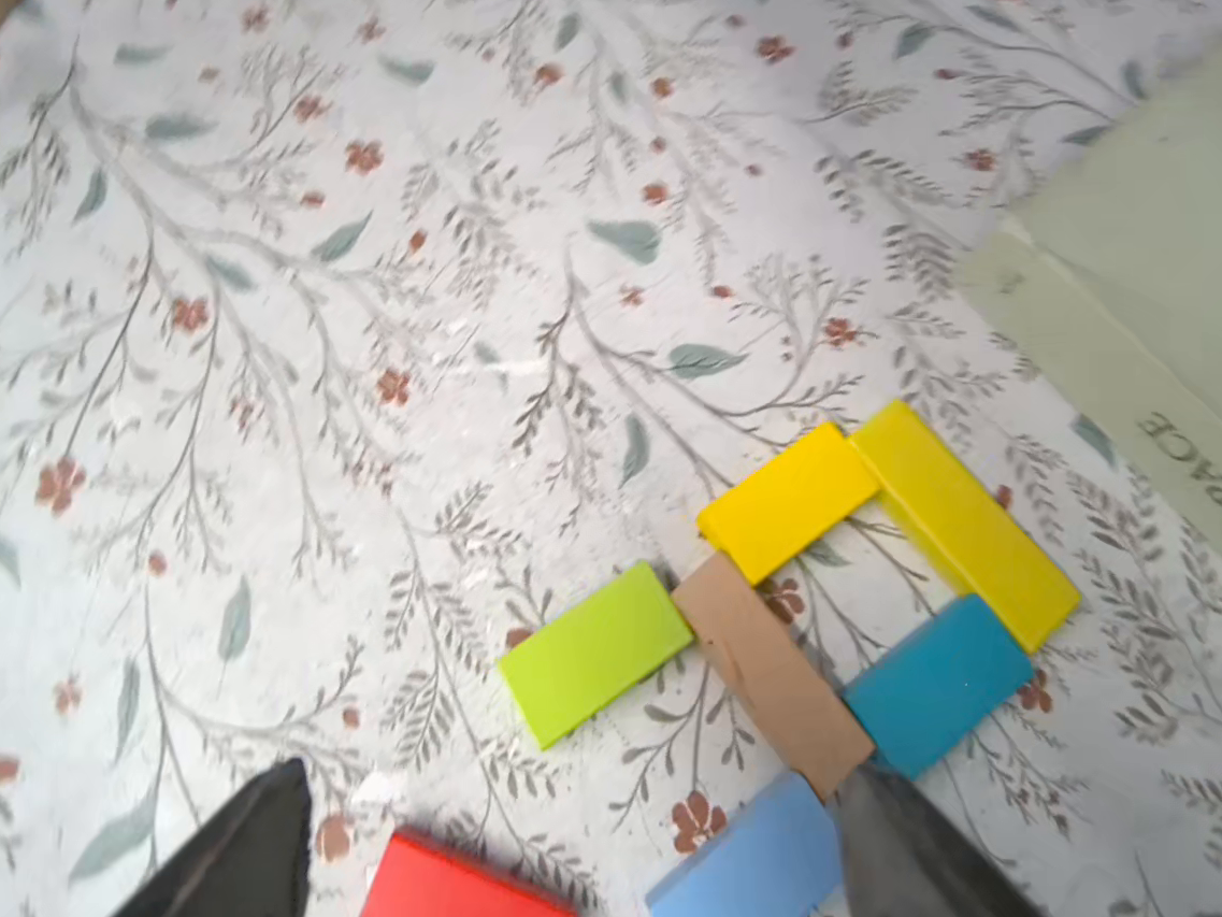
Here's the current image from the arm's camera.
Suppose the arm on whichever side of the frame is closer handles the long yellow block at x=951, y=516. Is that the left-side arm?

No.

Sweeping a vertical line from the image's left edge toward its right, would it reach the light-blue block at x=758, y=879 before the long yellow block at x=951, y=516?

Yes.

